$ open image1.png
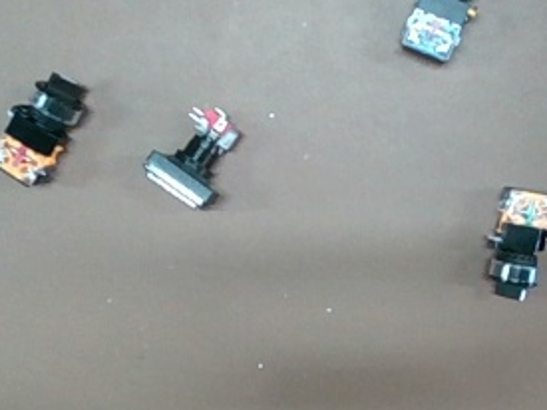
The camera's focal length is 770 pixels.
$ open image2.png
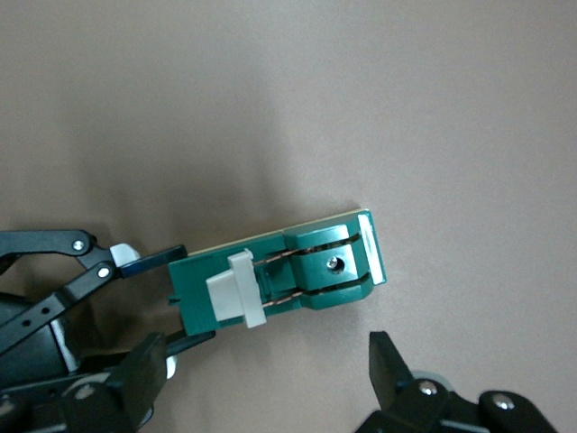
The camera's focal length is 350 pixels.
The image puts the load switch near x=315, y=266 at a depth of 17.9 cm.
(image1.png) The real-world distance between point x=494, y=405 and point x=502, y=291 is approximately 9.2 cm.
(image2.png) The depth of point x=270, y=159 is 22.4 cm.
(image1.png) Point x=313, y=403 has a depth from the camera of 57.4 cm.
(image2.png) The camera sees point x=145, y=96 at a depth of 22.2 cm.
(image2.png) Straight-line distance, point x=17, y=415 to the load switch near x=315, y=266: 12.5 cm.
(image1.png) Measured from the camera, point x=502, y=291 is 53.4 cm away.
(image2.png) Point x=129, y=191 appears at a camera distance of 22.3 cm.
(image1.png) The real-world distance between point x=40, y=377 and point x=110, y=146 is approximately 18.6 cm.
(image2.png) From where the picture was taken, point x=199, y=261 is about 19.5 cm away.
